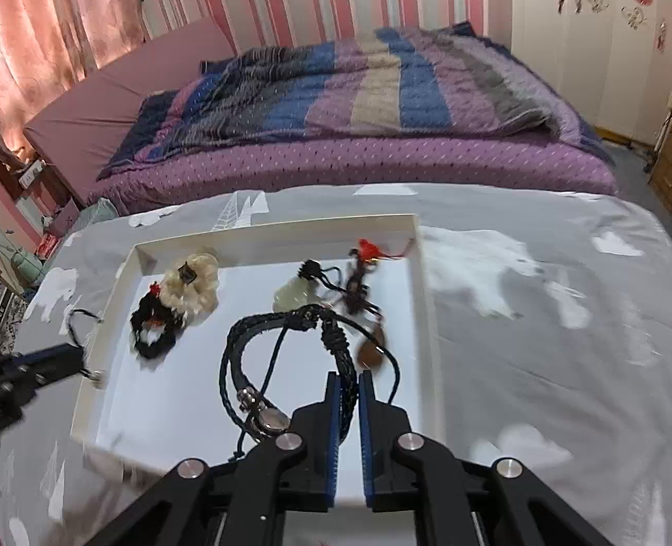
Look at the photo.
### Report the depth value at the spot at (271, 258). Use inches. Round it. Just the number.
13

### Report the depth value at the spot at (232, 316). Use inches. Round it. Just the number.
11

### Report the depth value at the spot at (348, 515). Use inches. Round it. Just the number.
7

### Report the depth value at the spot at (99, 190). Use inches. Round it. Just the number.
45

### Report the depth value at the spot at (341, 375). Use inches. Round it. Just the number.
5

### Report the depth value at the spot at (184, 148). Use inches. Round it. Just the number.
44

